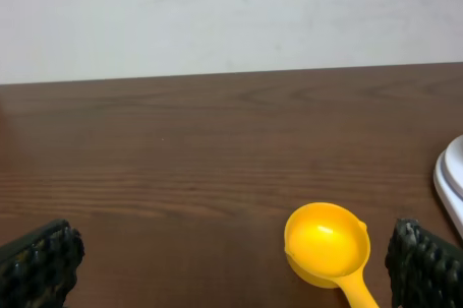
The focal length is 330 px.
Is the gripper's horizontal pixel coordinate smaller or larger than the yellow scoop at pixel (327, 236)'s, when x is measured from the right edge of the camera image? larger
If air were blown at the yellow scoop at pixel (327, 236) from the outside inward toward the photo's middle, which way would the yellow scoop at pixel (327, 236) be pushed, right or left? left
